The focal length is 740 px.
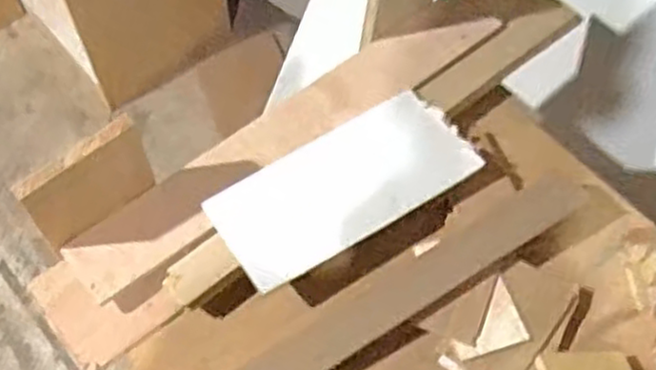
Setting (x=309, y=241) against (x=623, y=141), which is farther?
(x=623, y=141)

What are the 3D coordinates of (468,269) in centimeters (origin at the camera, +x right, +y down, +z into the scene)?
(14.1, 8.6, 77.1)

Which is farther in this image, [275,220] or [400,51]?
[400,51]

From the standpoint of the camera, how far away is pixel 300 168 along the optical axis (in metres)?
0.79

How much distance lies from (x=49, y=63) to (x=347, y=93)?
4.196 feet

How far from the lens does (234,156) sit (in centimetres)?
80.9

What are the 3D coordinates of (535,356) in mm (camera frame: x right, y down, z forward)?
(198, 166, 739)

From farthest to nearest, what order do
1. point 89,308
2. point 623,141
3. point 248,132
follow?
point 623,141
point 248,132
point 89,308

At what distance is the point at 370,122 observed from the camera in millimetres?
814

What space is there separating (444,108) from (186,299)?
35.8cm

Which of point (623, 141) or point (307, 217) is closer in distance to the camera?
point (307, 217)

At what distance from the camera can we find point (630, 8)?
1.12 m

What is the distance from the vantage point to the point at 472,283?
2.498 feet

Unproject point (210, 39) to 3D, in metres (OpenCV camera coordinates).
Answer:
(-0.287, -0.352, 1.777)

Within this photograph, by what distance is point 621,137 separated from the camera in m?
1.16

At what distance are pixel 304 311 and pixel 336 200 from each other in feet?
0.39

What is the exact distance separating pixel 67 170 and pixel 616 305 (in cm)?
56.0

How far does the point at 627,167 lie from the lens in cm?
116.0

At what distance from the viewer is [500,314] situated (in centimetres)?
75.3

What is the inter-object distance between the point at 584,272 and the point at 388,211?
213 mm

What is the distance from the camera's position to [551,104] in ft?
3.96

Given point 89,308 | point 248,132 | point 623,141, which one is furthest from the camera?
point 623,141

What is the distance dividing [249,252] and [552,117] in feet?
2.12
